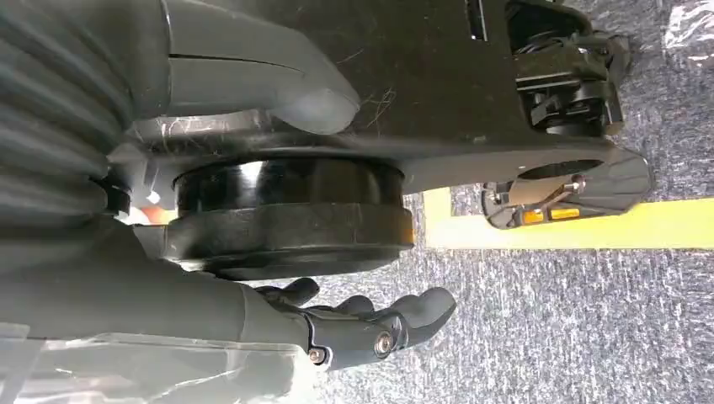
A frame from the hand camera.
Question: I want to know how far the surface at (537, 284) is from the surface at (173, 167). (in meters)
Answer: About 0.327 meters

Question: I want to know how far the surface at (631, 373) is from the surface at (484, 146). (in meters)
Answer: About 0.288 meters

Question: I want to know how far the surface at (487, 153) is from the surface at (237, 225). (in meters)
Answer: About 0.074 meters

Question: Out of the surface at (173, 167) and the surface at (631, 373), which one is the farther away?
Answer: The surface at (631, 373)

